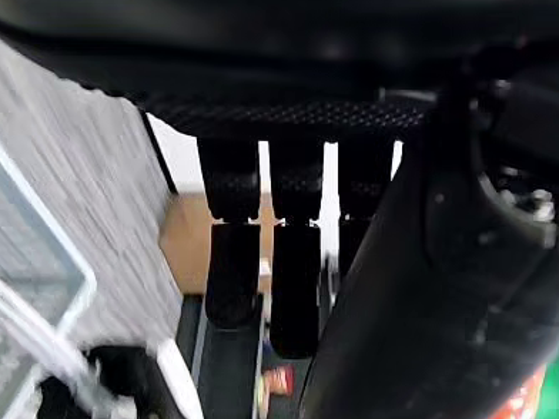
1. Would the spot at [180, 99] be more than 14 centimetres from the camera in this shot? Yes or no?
No.
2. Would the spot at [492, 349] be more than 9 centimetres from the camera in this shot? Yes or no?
No.
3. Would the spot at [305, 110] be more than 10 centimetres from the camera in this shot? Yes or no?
No.
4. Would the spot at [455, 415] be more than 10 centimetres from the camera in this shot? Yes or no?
No.
